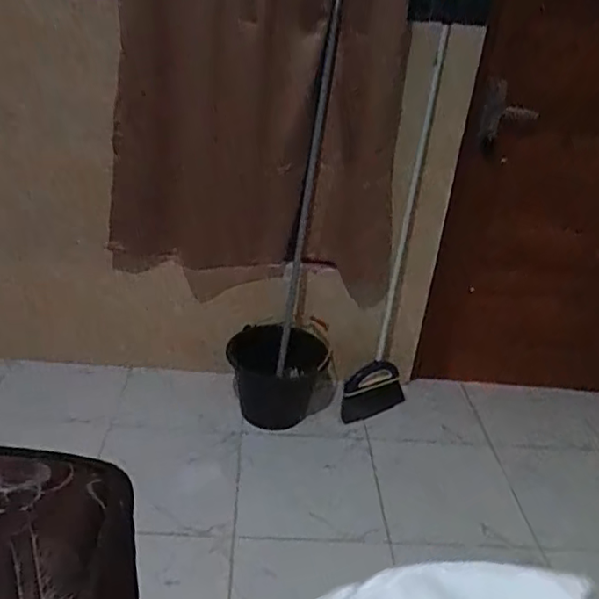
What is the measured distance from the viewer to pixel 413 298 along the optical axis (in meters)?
1.837

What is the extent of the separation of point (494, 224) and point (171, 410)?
1090 mm

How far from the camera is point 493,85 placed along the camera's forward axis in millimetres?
1453

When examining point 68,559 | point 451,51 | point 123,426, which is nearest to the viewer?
point 68,559

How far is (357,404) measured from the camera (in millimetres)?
1843

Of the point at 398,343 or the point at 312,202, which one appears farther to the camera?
the point at 398,343

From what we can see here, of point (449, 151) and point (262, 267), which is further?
point (262, 267)

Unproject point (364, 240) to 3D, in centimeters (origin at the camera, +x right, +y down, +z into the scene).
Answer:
(18.7, -16.9, 169.7)

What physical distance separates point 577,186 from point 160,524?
1.414 m

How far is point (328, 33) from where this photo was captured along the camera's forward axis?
4.305ft

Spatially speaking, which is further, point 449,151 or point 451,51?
point 449,151

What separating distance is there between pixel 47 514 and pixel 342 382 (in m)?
1.209

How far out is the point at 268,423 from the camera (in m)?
1.802

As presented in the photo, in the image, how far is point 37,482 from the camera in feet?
2.535

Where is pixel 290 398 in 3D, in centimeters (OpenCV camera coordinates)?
(-2.8, 30.5, 183.1)

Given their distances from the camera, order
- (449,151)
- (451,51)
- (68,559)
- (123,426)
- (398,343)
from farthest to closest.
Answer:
(398,343), (123,426), (449,151), (451,51), (68,559)

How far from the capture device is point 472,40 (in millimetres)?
1363

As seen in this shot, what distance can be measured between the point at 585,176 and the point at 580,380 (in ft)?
2.428

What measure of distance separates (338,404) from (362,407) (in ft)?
0.248

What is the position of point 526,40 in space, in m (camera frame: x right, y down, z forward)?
(0.533, -0.608, 1.396)

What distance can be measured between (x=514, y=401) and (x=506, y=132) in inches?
34.16

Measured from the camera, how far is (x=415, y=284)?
1.802 meters

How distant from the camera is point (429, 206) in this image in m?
1.643
